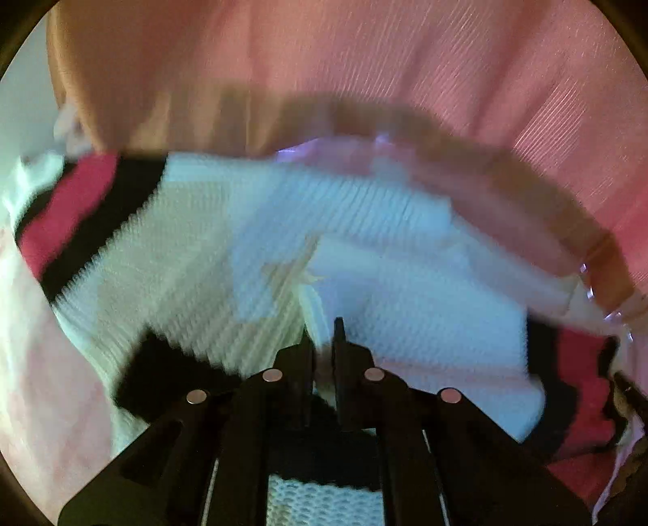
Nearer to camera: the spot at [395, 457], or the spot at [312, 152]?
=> spot at [395, 457]
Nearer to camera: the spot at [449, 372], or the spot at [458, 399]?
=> spot at [458, 399]
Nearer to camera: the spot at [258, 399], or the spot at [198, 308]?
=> spot at [258, 399]
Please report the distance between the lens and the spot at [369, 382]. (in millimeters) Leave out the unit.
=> 74
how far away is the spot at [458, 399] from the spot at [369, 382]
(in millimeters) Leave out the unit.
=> 31
